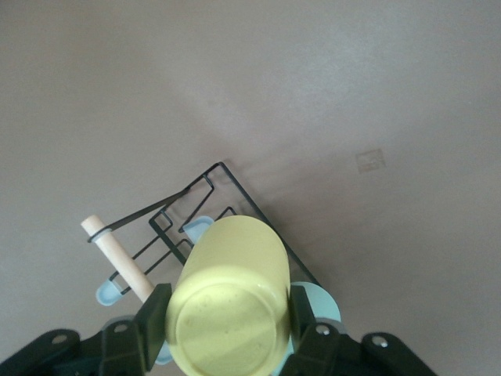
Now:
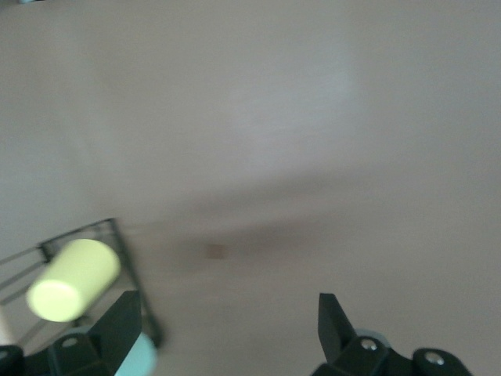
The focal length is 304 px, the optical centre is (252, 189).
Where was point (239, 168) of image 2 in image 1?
[369, 34]
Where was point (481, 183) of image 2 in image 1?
out of view
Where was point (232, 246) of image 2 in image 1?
[388, 146]
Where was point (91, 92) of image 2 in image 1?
[154, 15]
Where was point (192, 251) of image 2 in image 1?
[334, 170]
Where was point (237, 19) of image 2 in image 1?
out of view
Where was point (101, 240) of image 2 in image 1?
[216, 194]
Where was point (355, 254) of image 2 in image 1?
out of view
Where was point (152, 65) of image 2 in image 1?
out of view
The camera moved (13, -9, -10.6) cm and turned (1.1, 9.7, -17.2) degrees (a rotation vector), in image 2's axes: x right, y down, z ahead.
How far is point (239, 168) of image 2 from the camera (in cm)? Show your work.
Same point in image 1: (369, 34)
Lens distortion: small
Corrected for the turn = (369, 34) rotated by (-1.1, -9.7, 17.2) degrees = (349, 81)
Parallax in x = 349 - 239 = 110 px
Pixels from centre = 349 - 252 = 97 px
Depth = (focal length * move right - pixels from centre * move ahead) / parallax = (304 * 13 - 97 * (-10.6)) / 110 = (3952 - (-1028.2)) / 110 = 4980.2 / 110 = 45.3 cm
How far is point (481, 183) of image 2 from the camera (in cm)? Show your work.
Same point in image 1: out of view, so can't triangulate
Depth by eye: about 42.4 cm
